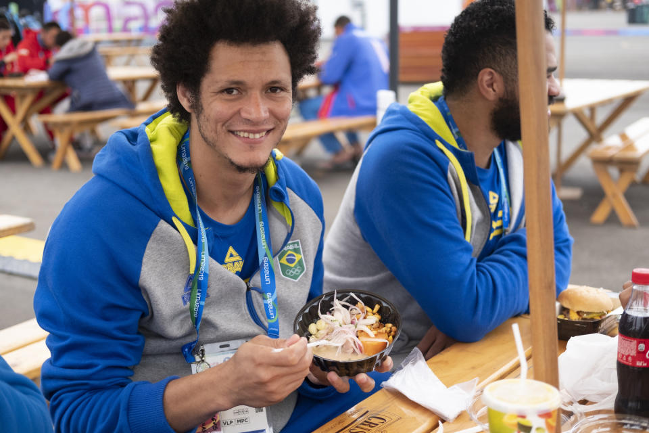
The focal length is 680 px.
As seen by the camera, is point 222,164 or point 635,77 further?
point 635,77

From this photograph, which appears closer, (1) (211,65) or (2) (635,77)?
(1) (211,65)

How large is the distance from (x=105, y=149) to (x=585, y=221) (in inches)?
193

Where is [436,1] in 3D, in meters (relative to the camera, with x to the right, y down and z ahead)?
(2.29, -4.40, 14.02)

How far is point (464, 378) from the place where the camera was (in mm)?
1706

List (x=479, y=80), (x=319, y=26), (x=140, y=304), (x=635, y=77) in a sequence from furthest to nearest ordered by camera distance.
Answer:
(x=635, y=77)
(x=479, y=80)
(x=319, y=26)
(x=140, y=304)

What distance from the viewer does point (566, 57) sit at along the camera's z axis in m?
16.6

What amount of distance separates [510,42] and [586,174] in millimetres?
5472

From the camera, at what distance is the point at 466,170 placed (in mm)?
2238

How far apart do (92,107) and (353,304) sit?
22.6ft

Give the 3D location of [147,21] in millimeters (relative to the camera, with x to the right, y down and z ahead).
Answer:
(-5557, -6086, 21438)

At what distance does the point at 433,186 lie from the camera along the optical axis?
209 cm

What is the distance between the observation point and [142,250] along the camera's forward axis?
1579 mm

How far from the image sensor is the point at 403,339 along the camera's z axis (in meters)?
2.30

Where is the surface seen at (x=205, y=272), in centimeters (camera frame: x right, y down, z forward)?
(-28, 13, 164)

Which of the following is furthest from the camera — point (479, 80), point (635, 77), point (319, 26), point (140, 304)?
point (635, 77)

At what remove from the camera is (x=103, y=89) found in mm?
7859

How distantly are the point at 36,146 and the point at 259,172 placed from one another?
28.5ft

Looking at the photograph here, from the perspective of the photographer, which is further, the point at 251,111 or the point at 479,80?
the point at 479,80

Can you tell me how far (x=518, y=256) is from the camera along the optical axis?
2.11 metres

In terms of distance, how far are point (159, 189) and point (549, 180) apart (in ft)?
3.14

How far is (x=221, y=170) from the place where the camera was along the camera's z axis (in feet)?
5.72

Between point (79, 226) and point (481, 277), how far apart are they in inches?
44.3
